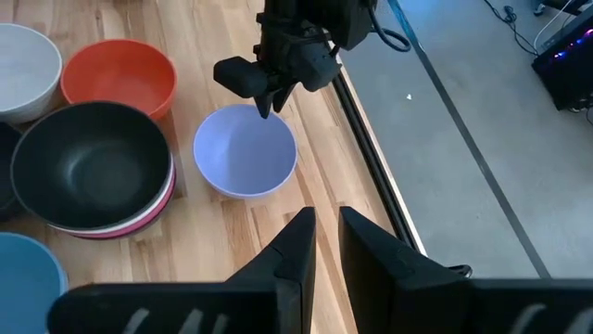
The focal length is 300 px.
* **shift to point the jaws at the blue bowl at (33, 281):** left: 0.331 m; down: 0.195 m
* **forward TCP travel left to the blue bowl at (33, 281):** 0.187 m
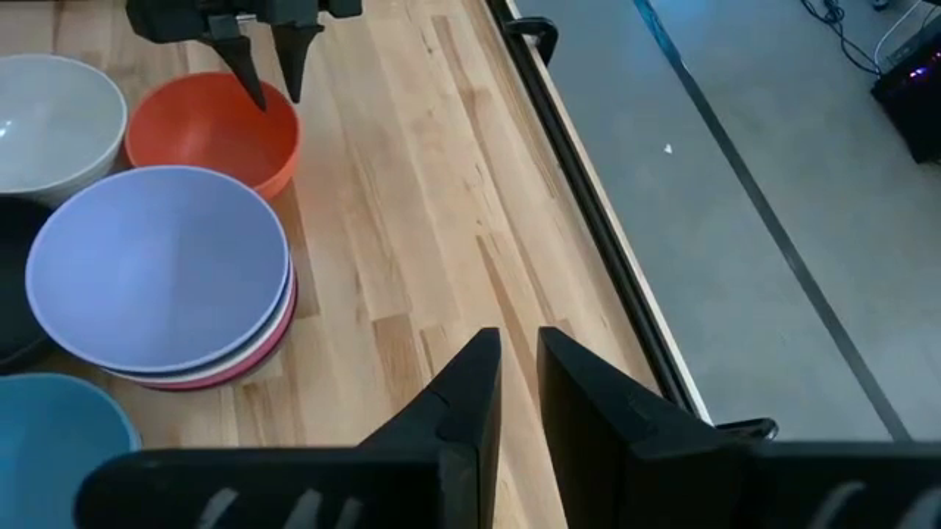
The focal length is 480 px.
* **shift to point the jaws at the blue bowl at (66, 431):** left: 0.330 m; down: 0.191 m
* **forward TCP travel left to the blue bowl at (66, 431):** 0.198 m
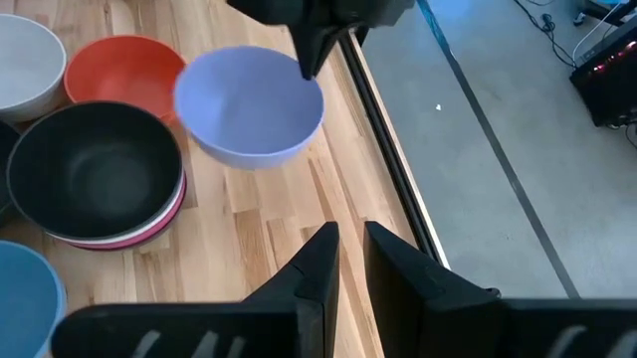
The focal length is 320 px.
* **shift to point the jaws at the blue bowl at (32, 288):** left: 0.331 m; down: 0.178 m
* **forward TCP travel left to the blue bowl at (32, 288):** 0.188 m
